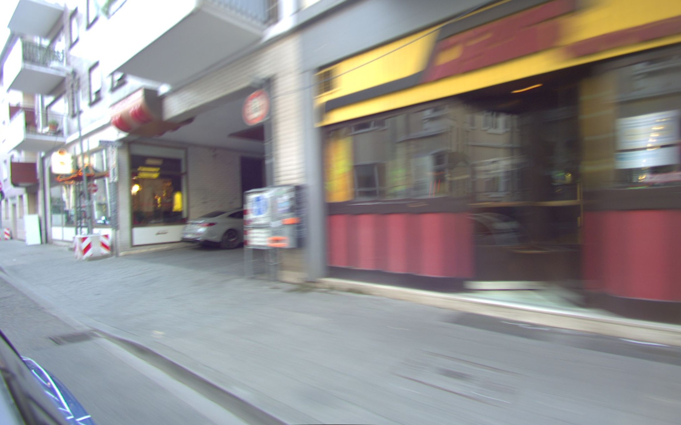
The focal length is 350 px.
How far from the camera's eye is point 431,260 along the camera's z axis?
4.74 m

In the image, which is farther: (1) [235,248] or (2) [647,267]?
(1) [235,248]

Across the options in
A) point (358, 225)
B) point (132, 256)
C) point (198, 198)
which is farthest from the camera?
point (198, 198)

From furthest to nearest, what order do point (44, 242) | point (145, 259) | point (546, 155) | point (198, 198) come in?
point (44, 242) > point (198, 198) > point (145, 259) > point (546, 155)

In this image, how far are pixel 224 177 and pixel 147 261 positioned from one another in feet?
17.4

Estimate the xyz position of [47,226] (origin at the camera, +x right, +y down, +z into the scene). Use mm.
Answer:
(-14589, 731, 17951)

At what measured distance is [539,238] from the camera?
4.63m

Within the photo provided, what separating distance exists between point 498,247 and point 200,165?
12.2 m

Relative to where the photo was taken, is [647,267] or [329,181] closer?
[647,267]

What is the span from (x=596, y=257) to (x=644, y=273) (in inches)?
16.5

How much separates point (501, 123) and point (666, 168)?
2507 millimetres

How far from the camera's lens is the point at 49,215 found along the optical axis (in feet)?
57.3

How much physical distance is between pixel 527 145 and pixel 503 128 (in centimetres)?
108

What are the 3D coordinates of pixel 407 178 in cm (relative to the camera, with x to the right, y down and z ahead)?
(122, -54, 601)

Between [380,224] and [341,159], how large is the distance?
123 cm

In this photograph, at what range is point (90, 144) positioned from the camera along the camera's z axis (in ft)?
43.5

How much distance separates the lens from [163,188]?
51.0ft

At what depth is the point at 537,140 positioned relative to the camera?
449cm

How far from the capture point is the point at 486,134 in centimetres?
817

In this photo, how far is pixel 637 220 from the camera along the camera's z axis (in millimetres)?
3381

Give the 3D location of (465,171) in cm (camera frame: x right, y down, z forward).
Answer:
(167, -50, 454)

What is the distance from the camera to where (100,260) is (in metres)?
11.3

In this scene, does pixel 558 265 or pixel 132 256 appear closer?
pixel 558 265
